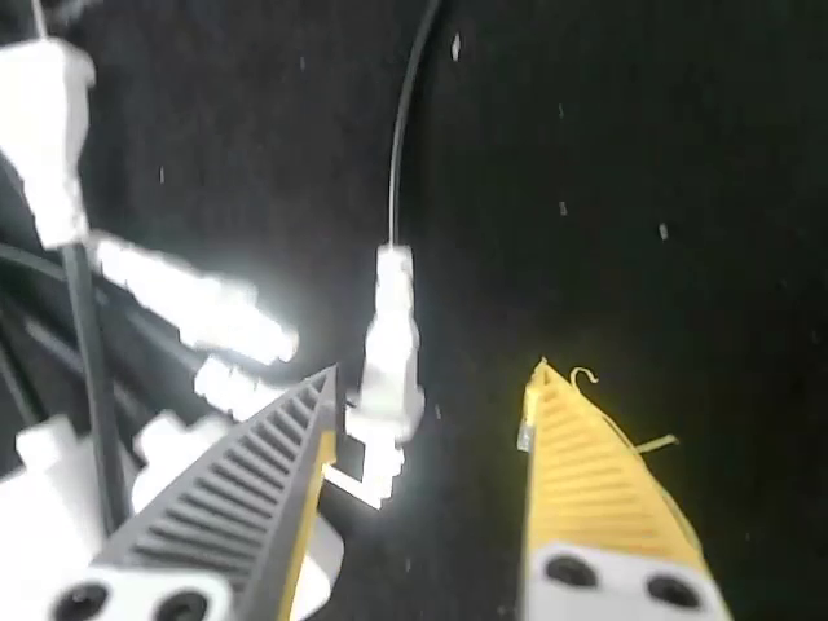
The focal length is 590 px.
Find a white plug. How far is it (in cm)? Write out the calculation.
Pixel: (47, 74)
Edge pixels: (47, 39), (47, 249)
Size in the image = 249 − 39 = 210 px
Real size ≈ 4.3 cm
Depth = focal length × real size ÷ size in the image = 590 × 4.3 ÷ 210 = 12.1 cm
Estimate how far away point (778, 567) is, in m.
0.150
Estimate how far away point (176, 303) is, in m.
0.121
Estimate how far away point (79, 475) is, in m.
0.128
